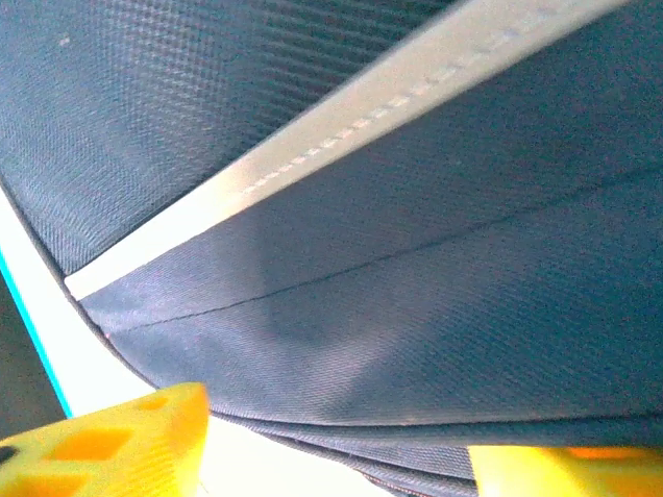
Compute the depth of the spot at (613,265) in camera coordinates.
~5.5 cm

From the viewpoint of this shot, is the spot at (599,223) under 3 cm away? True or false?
false

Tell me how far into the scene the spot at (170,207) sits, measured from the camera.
~10.3 cm

